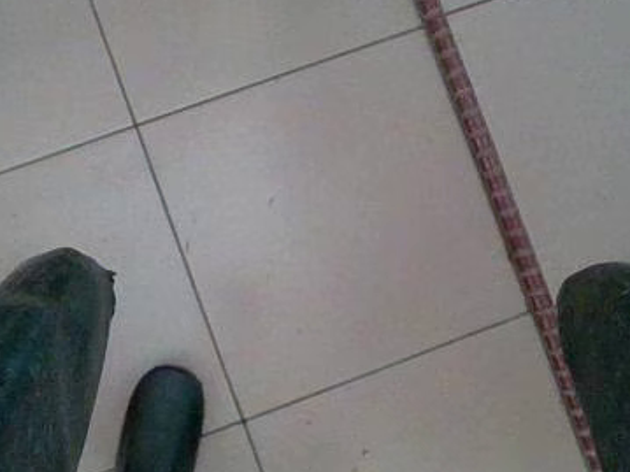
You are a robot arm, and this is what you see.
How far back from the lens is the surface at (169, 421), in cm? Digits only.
61.5
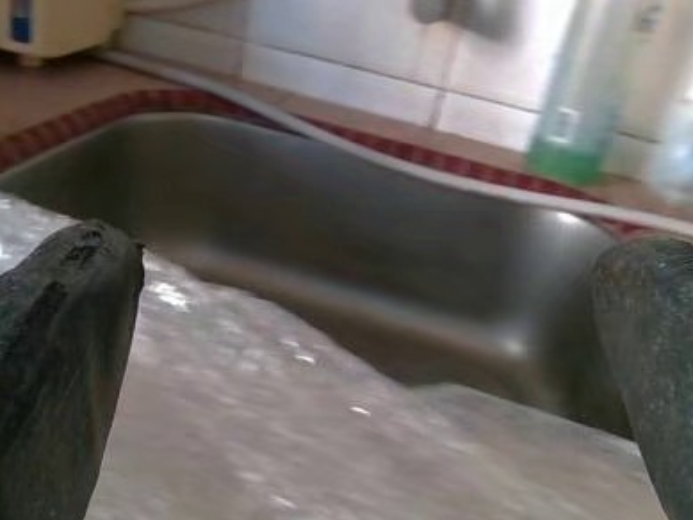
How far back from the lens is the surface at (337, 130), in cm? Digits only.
58.9
